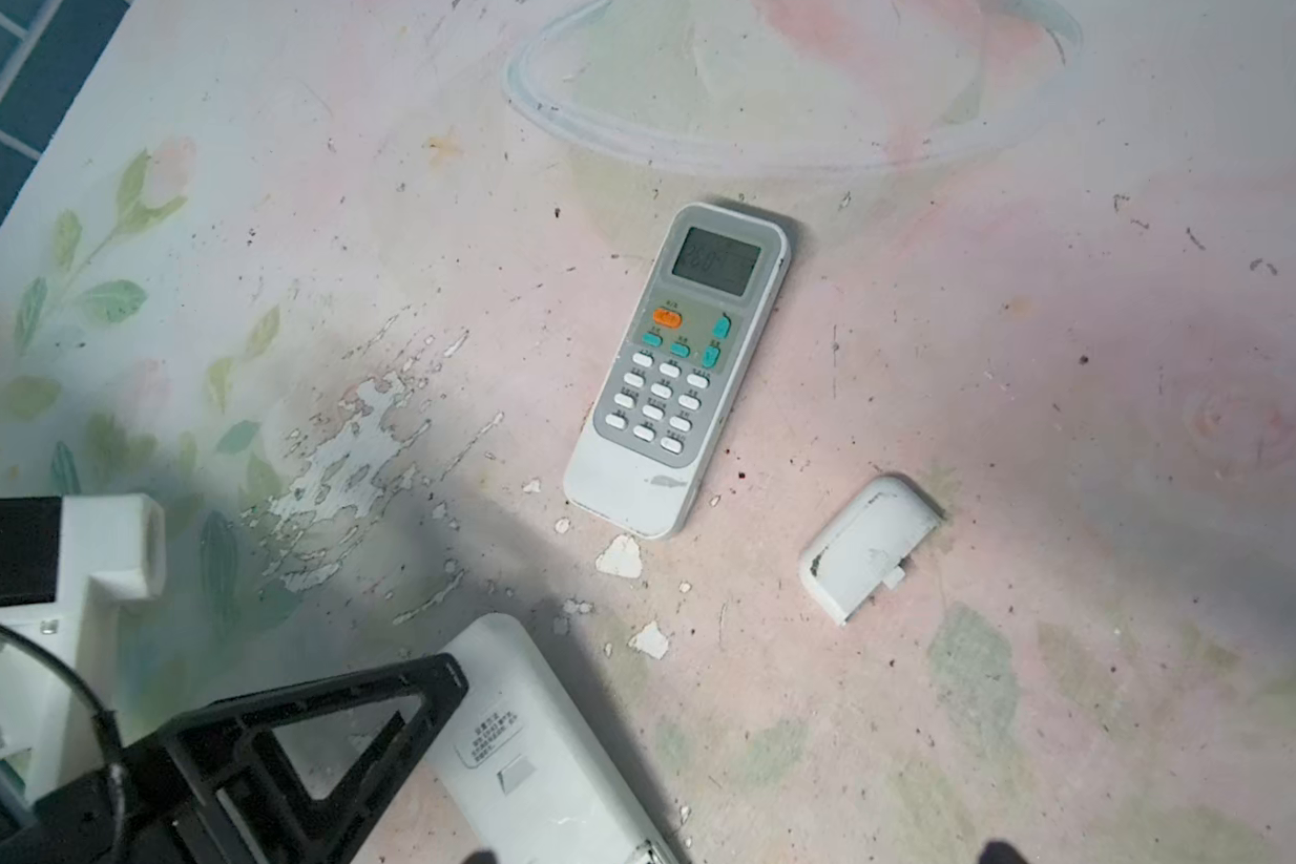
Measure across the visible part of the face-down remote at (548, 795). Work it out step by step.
Real span ≈ 6.0 cm
Endpoints: (480, 842), (608, 755)
Span in the image = √((608 − 480)² + (842 − 755)²) = 155 px
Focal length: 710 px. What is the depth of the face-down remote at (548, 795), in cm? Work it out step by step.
Distance from the camera = focal length × real span / span in the image = 710 × 6.0 / 155 = 27.5 cm
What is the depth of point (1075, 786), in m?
0.25
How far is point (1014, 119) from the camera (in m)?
0.30
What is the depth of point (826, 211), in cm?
31.4
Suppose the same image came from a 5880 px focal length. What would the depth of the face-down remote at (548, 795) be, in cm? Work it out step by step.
Distance from the camera = focal length × real span / span in the image = 5880 × 6.0 / 155 = 227.6 cm
